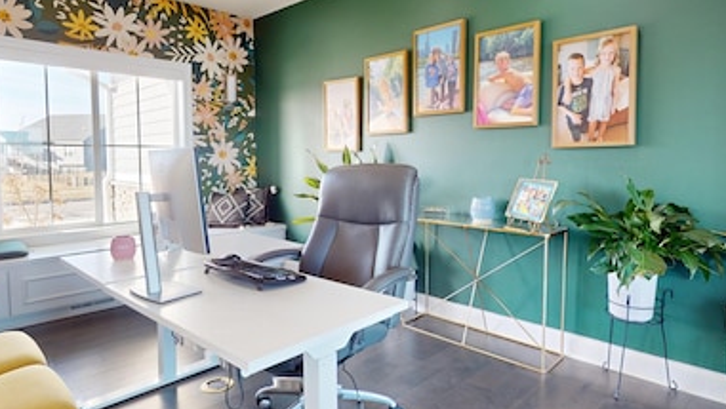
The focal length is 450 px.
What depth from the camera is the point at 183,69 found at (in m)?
4.01

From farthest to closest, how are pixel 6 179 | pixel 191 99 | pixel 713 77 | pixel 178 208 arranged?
pixel 191 99, pixel 6 179, pixel 713 77, pixel 178 208

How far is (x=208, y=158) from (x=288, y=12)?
155cm

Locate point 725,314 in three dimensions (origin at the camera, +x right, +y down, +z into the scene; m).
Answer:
(1.67, 0.50, 2.10)

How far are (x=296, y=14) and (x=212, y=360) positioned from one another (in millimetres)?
2981

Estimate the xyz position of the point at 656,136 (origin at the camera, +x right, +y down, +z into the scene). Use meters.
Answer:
(1.45, -0.34, 2.20)

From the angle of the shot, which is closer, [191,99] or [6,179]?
[6,179]

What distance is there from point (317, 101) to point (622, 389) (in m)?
2.98

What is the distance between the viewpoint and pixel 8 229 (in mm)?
3405

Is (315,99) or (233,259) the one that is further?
(315,99)

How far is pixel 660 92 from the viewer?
2.18 metres

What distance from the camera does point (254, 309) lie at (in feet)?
4.62

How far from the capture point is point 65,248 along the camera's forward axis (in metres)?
3.37

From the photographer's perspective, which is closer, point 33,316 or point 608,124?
point 608,124

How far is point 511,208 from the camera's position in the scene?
2577 millimetres

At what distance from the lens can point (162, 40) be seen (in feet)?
12.7

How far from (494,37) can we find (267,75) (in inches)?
96.3

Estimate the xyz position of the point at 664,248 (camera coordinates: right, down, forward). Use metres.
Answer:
(1.31, 0.18, 1.96)

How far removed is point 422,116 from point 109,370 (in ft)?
7.94

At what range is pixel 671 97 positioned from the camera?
214 cm

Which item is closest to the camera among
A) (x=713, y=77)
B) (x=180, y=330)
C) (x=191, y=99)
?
(x=180, y=330)

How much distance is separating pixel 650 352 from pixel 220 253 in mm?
2195

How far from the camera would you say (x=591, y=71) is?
2.35m
